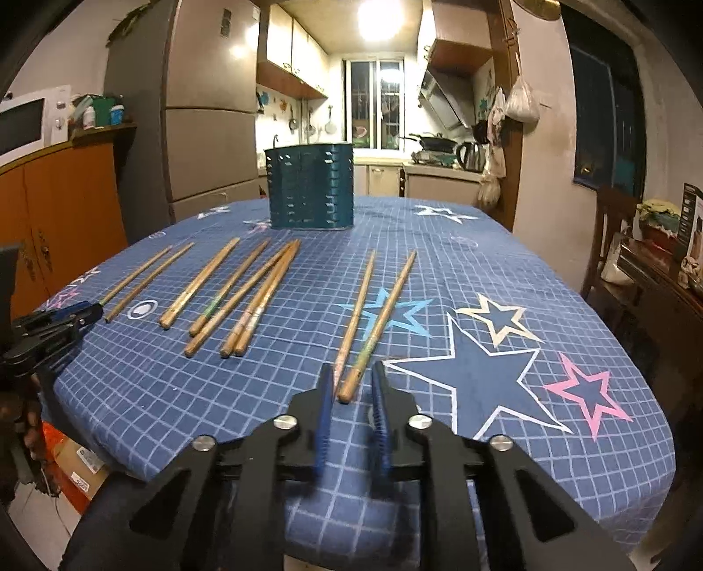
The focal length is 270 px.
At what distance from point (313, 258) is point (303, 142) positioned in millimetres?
3324

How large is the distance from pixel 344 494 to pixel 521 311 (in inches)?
7.99

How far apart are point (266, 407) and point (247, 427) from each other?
1.6cm

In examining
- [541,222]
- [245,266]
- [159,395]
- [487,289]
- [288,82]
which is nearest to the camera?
[159,395]

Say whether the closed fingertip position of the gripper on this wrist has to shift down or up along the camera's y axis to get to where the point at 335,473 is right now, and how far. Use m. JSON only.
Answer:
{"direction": "down", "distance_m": 0.037}

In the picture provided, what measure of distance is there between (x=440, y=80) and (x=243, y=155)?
5.344 feet

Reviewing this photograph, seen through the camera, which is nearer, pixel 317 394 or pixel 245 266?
pixel 317 394

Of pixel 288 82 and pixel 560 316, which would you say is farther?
pixel 288 82

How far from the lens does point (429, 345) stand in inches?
6.73

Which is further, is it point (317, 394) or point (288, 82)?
point (288, 82)

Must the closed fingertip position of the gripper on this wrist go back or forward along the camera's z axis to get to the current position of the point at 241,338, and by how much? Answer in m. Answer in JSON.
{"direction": "forward", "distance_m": 0.042}

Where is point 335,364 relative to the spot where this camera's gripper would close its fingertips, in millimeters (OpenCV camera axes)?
(-10, 1, 23)

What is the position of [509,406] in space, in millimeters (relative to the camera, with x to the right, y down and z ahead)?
(87, 59, 121)

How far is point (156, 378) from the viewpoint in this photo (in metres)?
0.139

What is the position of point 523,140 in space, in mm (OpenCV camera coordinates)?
(842, -772, 950)

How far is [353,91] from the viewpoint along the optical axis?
8.911 ft

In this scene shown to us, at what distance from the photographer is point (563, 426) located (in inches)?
4.00

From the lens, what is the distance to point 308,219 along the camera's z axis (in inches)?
16.33

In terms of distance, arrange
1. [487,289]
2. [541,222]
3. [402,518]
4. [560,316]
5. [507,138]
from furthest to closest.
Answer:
[541,222] > [507,138] > [487,289] > [560,316] > [402,518]

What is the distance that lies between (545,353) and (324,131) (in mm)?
3562

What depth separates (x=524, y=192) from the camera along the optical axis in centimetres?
107.8

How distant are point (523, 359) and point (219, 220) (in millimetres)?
600

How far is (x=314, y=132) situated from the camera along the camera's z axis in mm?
2951

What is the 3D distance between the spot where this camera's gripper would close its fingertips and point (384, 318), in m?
0.073

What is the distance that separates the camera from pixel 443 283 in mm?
248

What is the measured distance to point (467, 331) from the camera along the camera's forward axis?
18.3cm

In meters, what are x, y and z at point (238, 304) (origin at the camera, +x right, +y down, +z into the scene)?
(-0.097, 0.005, 0.222)
